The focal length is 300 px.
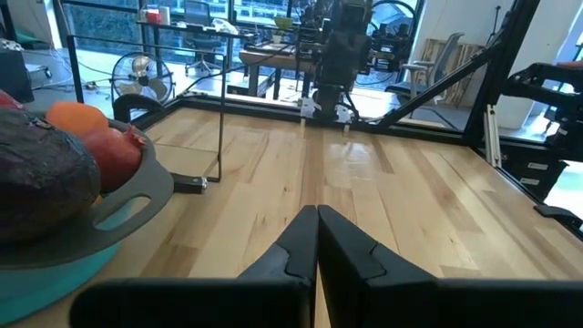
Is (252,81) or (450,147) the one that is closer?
(450,147)

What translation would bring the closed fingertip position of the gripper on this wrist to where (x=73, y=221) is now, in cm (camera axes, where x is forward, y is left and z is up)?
(3.0, 11.5, -0.7)

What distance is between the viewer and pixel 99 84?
3.53 meters

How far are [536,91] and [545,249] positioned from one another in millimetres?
506

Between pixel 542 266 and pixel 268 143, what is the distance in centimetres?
46.0

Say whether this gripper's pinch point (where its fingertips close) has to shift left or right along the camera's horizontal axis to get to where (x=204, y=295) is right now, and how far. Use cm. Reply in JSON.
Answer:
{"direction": "left", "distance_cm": 2.0}

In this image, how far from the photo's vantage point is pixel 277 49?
6.983 feet

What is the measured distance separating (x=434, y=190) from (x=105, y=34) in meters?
5.23

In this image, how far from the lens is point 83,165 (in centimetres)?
13.1

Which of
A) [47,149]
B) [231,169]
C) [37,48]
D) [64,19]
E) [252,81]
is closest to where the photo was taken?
[47,149]

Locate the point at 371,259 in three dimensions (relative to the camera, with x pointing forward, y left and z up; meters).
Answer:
(0.065, -0.017, -0.020)

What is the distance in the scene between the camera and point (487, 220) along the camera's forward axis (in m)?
0.43

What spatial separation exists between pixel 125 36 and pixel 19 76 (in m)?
1.70

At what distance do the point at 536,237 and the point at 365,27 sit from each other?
1.381 ft

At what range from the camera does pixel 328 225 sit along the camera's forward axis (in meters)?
0.09

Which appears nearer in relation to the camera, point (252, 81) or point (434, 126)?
point (434, 126)

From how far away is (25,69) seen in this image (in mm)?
2973

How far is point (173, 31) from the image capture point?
4.15 metres

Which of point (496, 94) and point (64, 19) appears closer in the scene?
point (496, 94)

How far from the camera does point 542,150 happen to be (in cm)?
69.7

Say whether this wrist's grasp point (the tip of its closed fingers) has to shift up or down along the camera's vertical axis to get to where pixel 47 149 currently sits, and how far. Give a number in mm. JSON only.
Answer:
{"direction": "up", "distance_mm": 26}

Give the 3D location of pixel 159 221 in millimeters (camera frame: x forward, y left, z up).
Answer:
(347, 157, -65)

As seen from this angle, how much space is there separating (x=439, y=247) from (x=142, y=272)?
33.5 cm

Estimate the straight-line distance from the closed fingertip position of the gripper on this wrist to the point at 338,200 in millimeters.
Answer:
331

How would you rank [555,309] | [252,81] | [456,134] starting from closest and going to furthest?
[555,309] < [456,134] < [252,81]

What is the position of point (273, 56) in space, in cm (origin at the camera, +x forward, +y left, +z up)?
(191.4, 12.7, 71.5)

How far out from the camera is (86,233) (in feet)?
0.46
